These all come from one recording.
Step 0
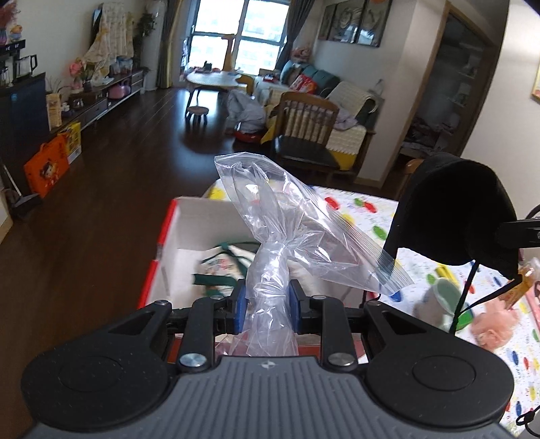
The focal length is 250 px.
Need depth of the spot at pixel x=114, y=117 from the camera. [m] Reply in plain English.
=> Roughly 2.56 m from the viewpoint.
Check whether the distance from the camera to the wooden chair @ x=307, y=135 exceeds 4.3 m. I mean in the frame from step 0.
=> no
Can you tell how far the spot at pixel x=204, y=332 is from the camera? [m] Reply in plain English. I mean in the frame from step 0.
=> Looks like 0.07 m.
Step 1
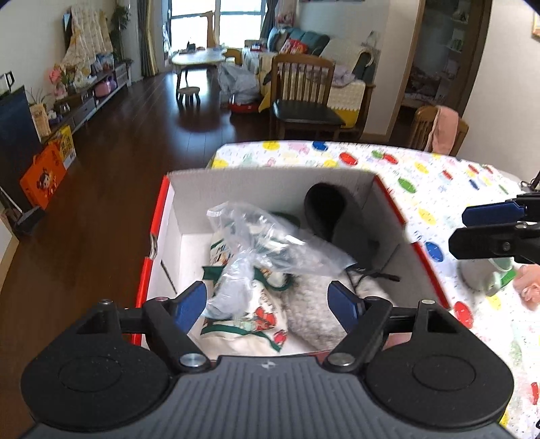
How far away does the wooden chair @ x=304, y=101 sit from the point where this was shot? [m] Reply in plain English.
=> The depth is 1.62 m.
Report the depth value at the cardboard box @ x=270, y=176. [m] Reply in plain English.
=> Roughly 0.31 m.
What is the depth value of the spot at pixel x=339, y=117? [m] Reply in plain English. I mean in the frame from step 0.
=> About 1.80 m from the camera.
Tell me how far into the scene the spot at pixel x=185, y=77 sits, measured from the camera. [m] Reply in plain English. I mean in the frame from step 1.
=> About 3.10 m.
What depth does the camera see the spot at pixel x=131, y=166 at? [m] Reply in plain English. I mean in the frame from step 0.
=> Roughly 1.84 m from the viewpoint.
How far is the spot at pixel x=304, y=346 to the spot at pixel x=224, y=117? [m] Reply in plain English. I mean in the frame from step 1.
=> Around 2.45 m, point to point.
